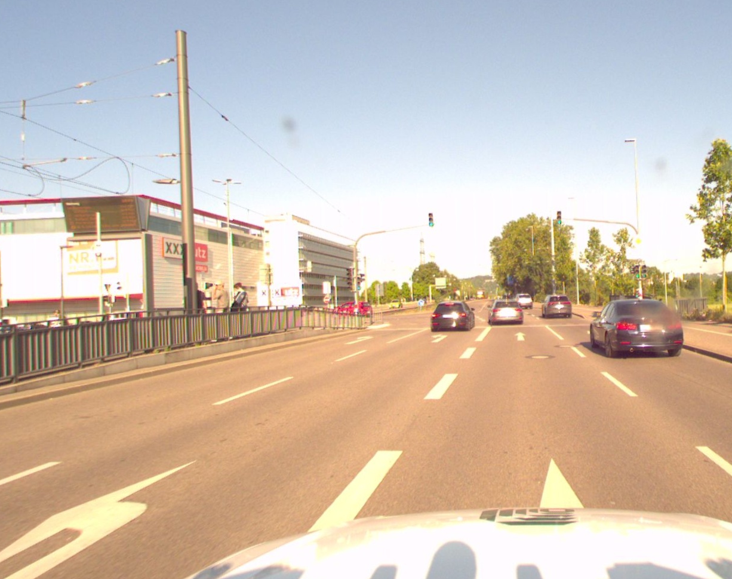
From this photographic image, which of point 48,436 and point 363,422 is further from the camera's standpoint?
point 48,436

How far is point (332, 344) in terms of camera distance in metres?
21.9

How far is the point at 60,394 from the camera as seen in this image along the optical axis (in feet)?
37.0

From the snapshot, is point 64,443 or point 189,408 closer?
point 64,443

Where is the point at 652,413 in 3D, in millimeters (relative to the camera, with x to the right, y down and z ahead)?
(3639, 1570, 6738)

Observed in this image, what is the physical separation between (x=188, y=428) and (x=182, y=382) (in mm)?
4842

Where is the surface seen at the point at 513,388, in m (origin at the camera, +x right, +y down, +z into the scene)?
(2.46, 1.63, 9.31)

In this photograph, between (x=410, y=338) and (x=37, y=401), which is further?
(x=410, y=338)

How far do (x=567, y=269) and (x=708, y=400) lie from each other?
67.0 meters

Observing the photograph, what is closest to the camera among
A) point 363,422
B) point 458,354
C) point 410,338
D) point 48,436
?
point 363,422

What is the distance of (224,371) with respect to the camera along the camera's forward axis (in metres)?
14.3

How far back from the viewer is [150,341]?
14.8m

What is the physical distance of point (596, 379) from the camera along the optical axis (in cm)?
976

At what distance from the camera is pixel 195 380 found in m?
13.0

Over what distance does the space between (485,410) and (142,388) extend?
7084 millimetres

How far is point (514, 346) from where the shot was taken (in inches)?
694

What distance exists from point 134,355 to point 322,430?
8712 millimetres

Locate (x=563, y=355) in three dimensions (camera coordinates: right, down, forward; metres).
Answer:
(5.16, 1.70, 14.31)

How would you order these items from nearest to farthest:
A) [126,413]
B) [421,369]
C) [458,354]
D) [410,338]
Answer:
1. [126,413]
2. [421,369]
3. [458,354]
4. [410,338]

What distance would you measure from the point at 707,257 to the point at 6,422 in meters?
27.1

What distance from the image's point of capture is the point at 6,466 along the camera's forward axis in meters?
6.68

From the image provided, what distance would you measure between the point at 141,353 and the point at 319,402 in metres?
7.32

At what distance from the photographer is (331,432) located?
702 cm
